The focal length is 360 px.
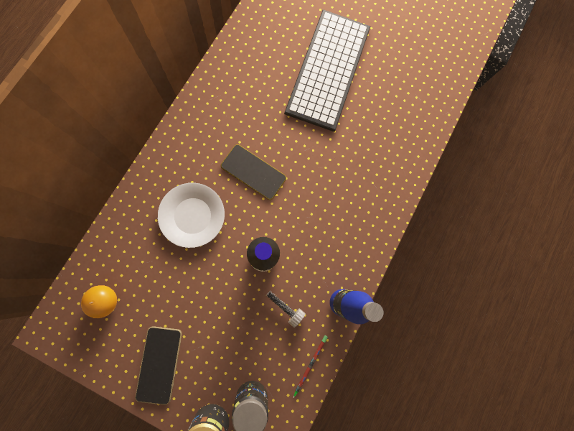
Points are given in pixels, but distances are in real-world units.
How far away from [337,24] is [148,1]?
44.7 cm

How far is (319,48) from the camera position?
893 millimetres

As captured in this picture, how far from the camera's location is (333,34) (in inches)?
35.39

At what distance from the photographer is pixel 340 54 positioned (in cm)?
89.0

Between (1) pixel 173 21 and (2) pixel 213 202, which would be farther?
(1) pixel 173 21

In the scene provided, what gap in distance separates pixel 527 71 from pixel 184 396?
196.1 cm

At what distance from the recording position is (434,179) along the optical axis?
5.147 ft

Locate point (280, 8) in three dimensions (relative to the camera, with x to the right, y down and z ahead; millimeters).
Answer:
(-18, -532, 921)

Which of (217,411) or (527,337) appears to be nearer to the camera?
(217,411)

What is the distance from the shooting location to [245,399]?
2.145 feet

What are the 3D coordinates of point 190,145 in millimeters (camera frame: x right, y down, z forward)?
(-227, -165, 842)

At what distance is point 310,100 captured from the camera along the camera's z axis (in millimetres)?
864

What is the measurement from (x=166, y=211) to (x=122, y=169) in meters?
0.31

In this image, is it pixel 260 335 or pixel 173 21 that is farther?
pixel 173 21

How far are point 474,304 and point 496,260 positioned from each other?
21.7 cm

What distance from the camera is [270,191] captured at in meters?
0.83

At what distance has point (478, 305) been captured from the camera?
1.49 meters

